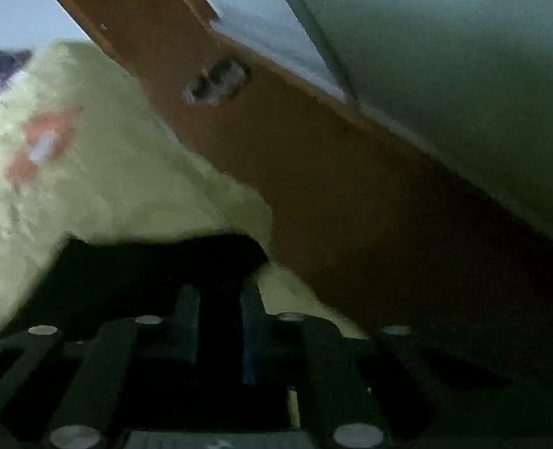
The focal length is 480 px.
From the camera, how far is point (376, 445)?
0.058 m

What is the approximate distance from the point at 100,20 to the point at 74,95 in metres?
2.113

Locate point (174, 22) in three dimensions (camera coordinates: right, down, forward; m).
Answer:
(-0.431, -0.873, 1.921)

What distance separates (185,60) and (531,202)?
1.399 m

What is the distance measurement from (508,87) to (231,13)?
3.152 ft

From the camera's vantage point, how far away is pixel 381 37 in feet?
1.768

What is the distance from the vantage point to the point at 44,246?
25.3 centimetres

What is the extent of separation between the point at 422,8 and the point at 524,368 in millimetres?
414

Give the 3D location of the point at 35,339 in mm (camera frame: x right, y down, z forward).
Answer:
(-44, 23, 81)

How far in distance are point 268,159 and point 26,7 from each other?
1.794 m

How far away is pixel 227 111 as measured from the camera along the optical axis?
125.8 cm

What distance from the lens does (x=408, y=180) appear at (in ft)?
2.642

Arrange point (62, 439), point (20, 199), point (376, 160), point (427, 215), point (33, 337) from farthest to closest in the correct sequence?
1. point (376, 160)
2. point (427, 215)
3. point (20, 199)
4. point (33, 337)
5. point (62, 439)

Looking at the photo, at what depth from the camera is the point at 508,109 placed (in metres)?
0.406

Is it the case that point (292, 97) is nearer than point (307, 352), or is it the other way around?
point (307, 352)

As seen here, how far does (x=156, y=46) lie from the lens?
1.876 m

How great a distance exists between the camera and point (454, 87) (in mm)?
475

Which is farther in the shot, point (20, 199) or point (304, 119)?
point (304, 119)

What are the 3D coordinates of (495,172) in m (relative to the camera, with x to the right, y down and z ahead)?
(0.261, -0.056, 0.527)

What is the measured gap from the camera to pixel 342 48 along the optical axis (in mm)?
682

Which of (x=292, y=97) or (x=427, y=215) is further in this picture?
(x=292, y=97)

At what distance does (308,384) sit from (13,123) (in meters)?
0.467

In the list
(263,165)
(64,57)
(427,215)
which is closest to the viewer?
(64,57)
